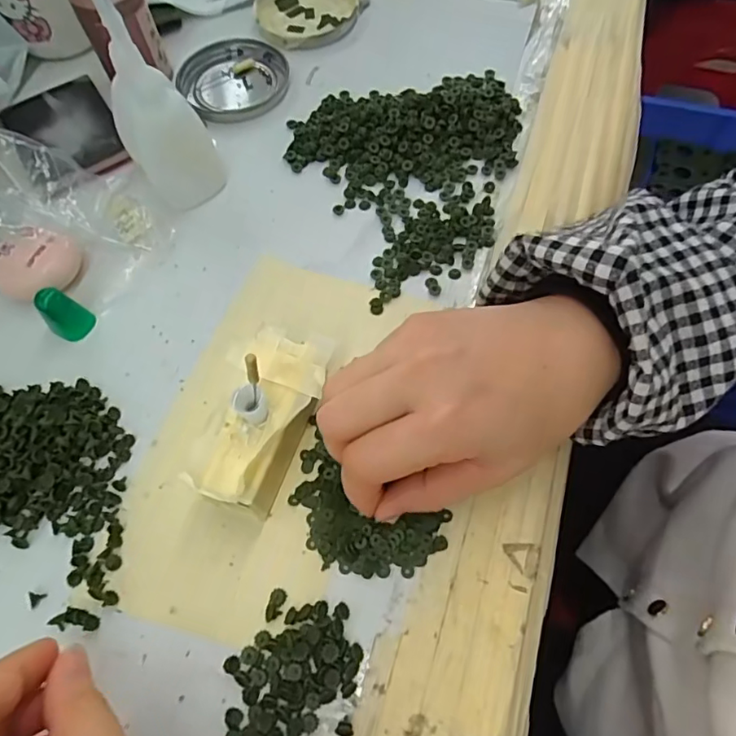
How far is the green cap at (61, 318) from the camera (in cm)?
29.4
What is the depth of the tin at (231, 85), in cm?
39.3
